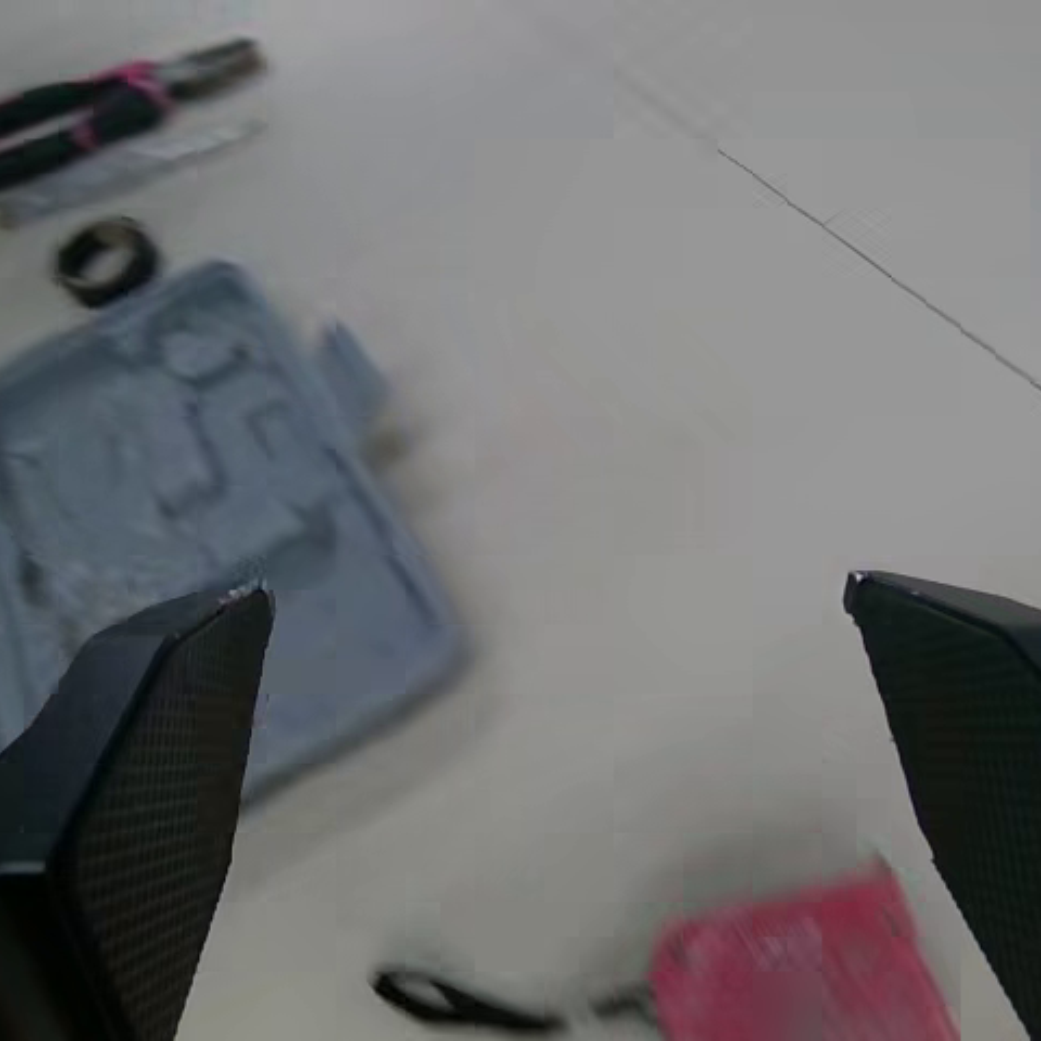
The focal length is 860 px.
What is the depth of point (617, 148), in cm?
37.6
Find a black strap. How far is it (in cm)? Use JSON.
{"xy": [111, 237], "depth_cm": 38.3}
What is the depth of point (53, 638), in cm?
26.6
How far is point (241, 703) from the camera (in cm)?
9.1
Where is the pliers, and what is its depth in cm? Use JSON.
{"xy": [131, 98], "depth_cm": 42.5}
